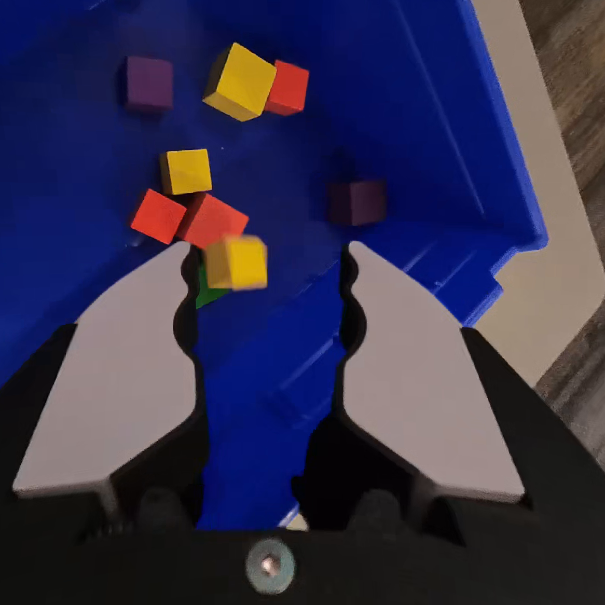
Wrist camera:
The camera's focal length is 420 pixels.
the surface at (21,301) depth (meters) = 0.191
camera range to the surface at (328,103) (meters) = 0.235
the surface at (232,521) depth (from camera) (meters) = 0.178
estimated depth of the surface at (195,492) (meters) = 0.193
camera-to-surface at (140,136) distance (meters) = 0.197
